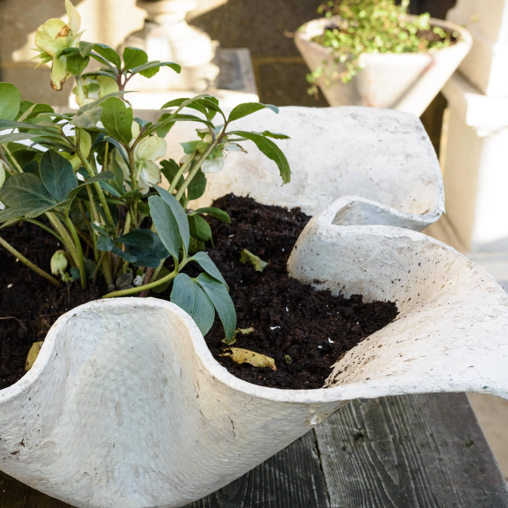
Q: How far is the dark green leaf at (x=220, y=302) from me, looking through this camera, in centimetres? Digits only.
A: 94.4
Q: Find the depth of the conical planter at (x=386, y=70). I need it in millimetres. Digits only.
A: 2055
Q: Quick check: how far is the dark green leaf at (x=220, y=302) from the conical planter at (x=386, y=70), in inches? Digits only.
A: 50.7
